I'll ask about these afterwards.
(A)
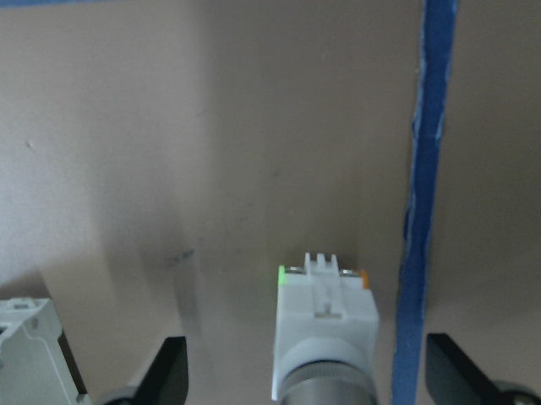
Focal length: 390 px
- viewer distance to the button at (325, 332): 113 mm
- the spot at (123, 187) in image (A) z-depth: 136 mm
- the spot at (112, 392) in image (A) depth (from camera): 174 mm
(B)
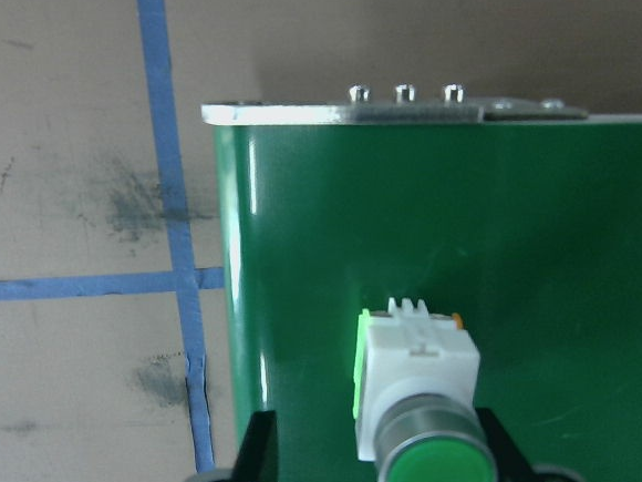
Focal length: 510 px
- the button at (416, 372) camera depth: 144 mm
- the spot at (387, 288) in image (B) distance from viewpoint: 168 mm
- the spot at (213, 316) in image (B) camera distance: 245 mm
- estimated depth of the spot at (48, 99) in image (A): 125 mm
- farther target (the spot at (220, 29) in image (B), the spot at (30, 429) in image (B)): The spot at (30, 429) in image (B)
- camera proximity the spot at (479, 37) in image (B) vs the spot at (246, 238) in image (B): The spot at (246, 238) in image (B)
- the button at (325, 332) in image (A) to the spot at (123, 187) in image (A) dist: 83 mm
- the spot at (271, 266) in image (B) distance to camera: 163 mm
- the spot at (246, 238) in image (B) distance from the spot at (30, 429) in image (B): 187 mm
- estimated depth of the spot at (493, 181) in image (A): 131 mm
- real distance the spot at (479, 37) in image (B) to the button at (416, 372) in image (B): 143 mm
